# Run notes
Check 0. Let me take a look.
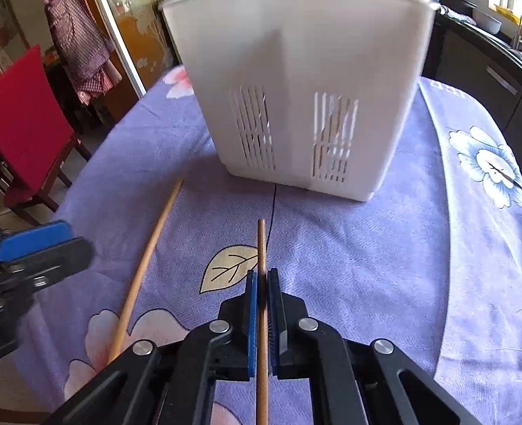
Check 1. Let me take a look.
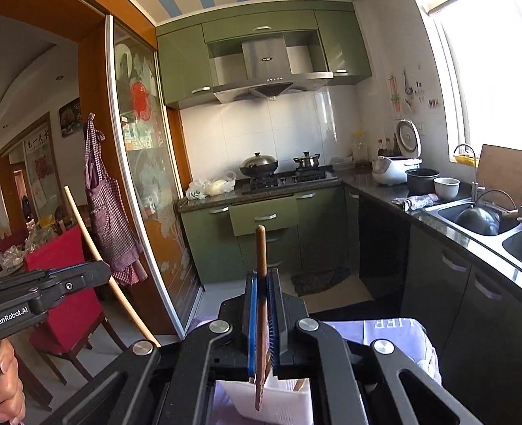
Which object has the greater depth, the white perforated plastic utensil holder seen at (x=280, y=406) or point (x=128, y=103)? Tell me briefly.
Point (x=128, y=103), I'd say.
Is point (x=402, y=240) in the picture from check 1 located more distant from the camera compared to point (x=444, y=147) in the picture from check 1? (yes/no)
no
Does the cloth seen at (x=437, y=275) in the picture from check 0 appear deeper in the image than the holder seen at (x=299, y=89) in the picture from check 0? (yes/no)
yes
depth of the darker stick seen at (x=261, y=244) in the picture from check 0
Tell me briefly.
That's 137mm.
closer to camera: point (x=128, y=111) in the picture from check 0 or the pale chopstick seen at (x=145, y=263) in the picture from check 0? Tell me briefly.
The pale chopstick seen at (x=145, y=263) in the picture from check 0 is nearer.
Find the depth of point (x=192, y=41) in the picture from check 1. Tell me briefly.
Depth: 1574mm.
